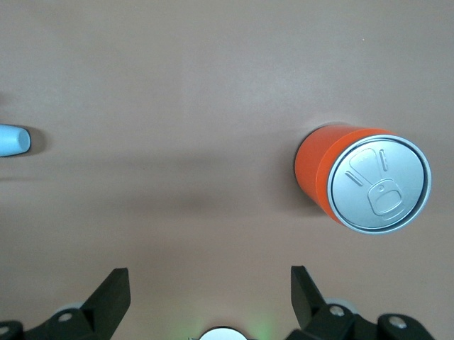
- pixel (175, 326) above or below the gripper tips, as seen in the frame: Below.
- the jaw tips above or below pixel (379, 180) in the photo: Below.
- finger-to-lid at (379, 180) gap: 37.2 centimetres.
